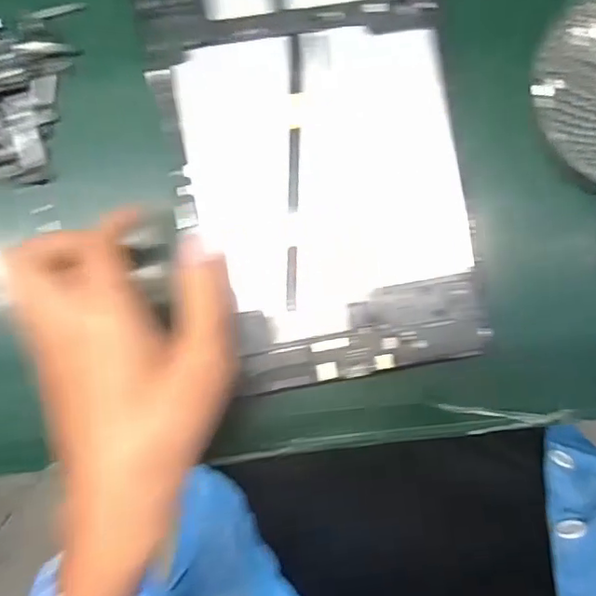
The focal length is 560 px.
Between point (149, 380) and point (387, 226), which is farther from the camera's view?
point (387, 226)

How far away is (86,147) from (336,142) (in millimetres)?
138

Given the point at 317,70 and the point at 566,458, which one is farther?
the point at 566,458

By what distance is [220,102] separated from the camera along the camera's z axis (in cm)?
31.2

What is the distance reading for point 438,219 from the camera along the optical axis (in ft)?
0.989

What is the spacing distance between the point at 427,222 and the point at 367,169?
44mm

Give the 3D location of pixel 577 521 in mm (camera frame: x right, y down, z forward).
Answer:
(195, 156, 355)

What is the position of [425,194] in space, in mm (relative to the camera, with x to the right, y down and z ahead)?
(71, -56, 304)

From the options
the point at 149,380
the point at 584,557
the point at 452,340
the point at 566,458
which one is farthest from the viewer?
the point at 566,458

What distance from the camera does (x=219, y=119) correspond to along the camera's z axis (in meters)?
0.313

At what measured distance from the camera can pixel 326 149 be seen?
310mm

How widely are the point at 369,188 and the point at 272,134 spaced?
0.057 m

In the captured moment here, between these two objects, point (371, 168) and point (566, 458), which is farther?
point (566, 458)

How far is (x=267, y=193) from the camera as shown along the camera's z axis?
309mm

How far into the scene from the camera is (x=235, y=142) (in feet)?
1.025

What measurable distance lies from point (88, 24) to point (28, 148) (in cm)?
7.4

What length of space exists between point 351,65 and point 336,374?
0.165 metres

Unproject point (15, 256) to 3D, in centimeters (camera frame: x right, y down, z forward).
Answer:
(-12.2, -1.7, 28.3)

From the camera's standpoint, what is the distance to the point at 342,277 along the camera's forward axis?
1.008 ft

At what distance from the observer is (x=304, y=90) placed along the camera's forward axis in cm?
30.8

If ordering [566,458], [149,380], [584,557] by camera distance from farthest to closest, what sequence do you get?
[566,458]
[584,557]
[149,380]

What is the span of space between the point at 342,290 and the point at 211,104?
11.7 cm

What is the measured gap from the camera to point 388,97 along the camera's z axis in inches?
12.10
